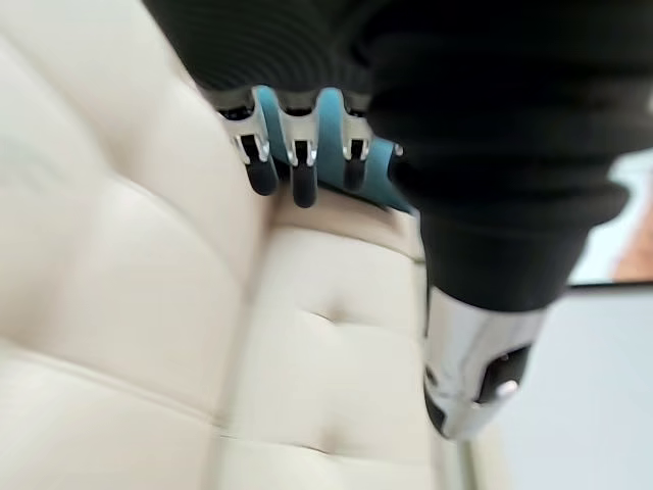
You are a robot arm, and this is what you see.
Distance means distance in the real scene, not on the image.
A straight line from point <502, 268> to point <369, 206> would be 76.1 cm long.
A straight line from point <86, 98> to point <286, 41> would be 25.5 cm long.
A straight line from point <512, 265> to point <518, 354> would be 2.7 cm long.
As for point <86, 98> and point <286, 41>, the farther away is point <86, 98>.
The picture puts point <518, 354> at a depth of 7.5 cm.
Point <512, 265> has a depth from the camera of 6.1 cm.
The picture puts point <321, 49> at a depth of 6.0 cm.
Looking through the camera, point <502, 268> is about 6.2 cm away.
